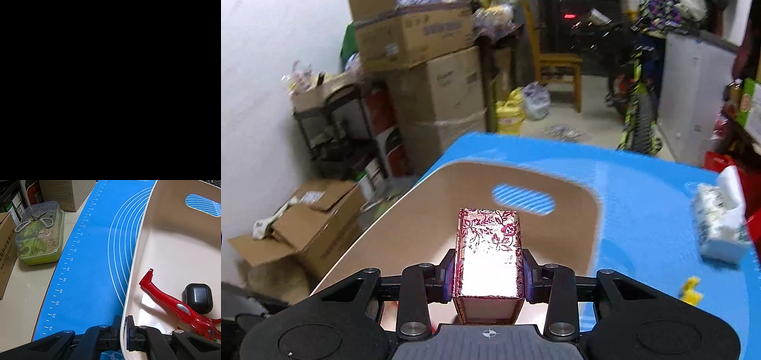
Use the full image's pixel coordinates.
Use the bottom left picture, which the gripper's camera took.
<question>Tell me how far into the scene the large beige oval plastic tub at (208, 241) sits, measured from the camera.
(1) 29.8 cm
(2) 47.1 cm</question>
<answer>1</answer>
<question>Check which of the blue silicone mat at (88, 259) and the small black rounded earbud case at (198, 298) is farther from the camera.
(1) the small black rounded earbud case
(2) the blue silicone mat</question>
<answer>2</answer>
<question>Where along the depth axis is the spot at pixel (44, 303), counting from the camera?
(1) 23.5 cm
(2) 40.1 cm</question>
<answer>1</answer>
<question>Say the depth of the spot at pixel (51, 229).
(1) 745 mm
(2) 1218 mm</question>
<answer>1</answer>
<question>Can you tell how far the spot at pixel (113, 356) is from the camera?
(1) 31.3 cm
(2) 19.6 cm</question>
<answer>2</answer>
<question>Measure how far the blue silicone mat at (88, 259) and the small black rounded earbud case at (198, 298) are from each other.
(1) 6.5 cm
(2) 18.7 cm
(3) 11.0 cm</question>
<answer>2</answer>
